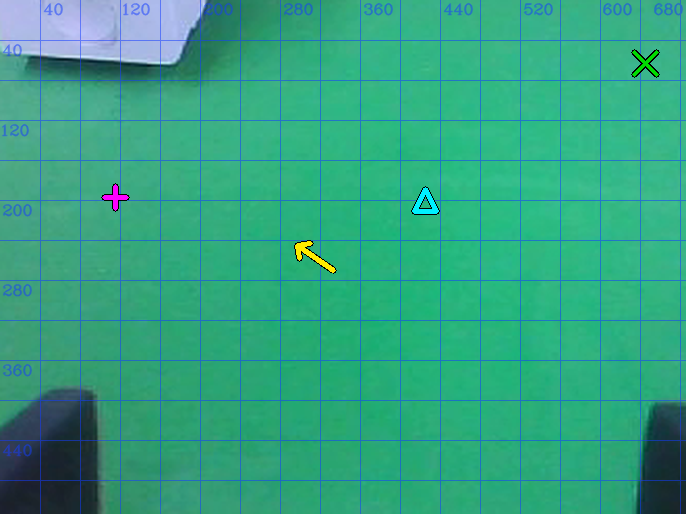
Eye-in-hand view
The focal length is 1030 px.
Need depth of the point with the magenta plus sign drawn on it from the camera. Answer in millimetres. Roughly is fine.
489 millimeters.
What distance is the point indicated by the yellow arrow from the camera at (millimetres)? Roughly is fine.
471 millimeters.
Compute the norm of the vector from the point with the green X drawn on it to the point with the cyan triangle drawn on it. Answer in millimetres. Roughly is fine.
161 millimeters.
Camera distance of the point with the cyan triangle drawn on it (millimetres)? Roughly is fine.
489 millimeters.
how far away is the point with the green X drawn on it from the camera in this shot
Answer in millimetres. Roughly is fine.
554 millimeters.
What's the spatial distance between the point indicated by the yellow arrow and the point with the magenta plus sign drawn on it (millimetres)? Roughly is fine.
91 millimeters.
